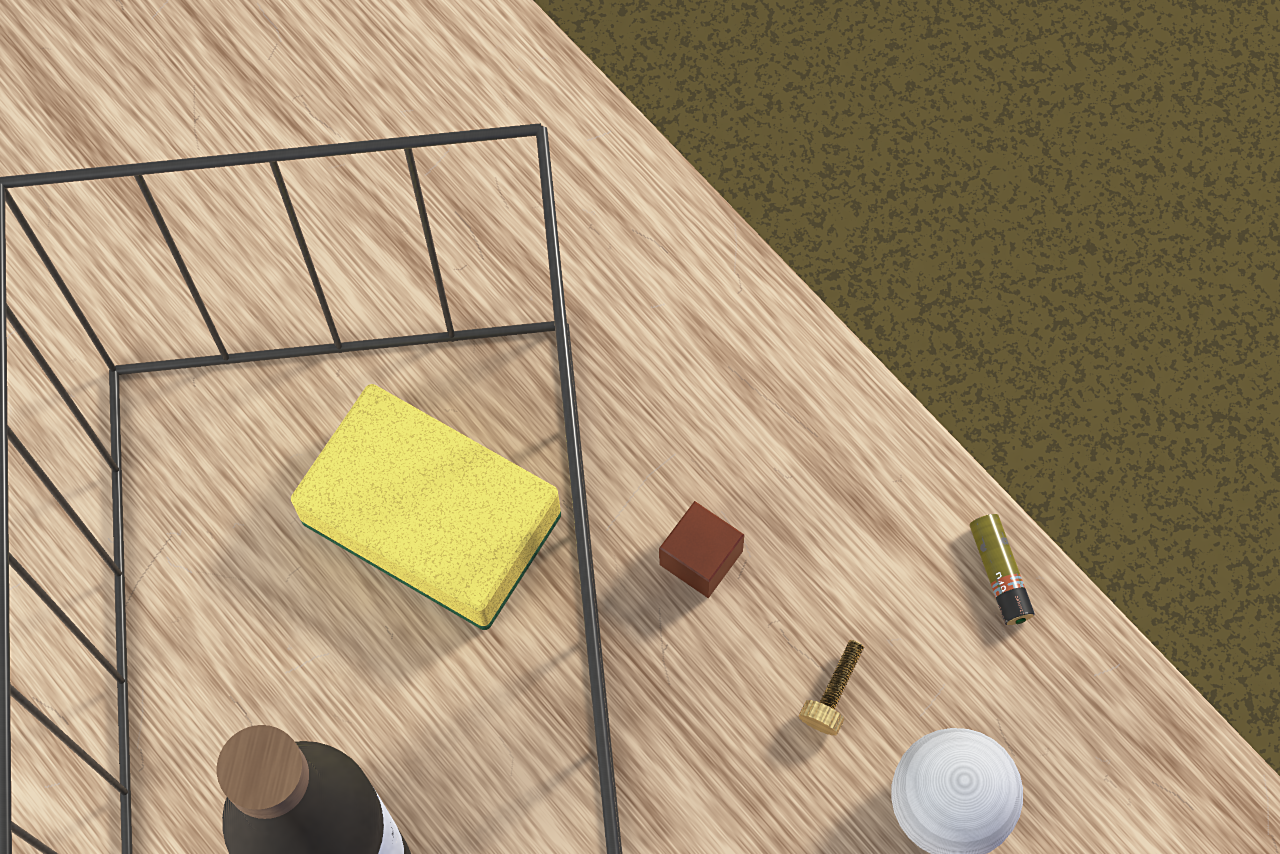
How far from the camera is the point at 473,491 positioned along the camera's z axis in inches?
41.59

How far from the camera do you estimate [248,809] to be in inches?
31.98

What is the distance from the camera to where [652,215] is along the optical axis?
114.2 cm

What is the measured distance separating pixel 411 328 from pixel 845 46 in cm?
118.9

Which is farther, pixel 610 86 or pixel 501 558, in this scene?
pixel 610 86

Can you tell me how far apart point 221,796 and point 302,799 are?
226mm

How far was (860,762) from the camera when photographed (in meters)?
1.05

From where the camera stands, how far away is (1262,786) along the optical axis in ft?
3.41

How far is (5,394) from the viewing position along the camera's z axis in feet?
2.93

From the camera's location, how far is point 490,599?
104.1 centimetres

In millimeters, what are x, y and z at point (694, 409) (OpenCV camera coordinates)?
(26, -8, 1107)

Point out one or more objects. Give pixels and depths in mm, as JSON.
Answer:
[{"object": "battery", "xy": [1002, 569], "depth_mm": 1062}, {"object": "bolt", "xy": [825, 709], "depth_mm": 1036}]

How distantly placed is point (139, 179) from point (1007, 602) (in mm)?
427

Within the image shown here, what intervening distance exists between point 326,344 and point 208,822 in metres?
0.23

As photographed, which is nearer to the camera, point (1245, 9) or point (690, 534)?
point (690, 534)

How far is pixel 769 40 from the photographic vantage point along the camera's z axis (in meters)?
2.23

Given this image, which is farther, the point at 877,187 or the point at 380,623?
the point at 877,187

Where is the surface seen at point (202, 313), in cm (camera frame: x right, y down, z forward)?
(-19.9, -5.2, 105.9)
